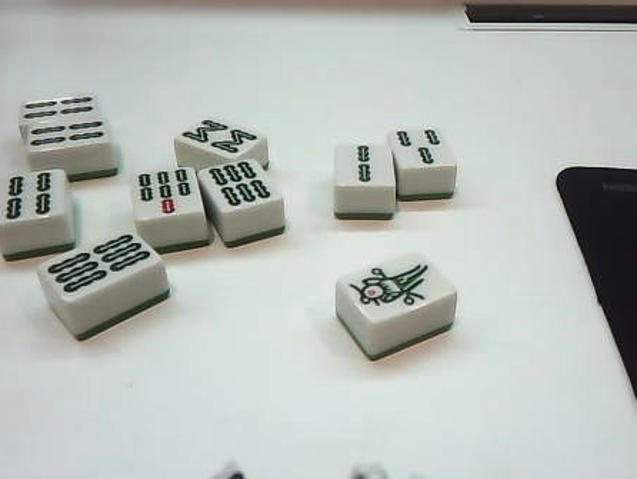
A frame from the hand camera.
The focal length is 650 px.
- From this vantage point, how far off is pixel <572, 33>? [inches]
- around 21.9 in
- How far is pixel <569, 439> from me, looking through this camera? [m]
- around 0.234 m
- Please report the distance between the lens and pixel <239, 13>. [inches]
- around 23.3 in
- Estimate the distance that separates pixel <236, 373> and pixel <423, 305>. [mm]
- around 80 mm
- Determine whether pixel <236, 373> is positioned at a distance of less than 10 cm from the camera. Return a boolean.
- false
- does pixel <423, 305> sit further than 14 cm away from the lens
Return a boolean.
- true
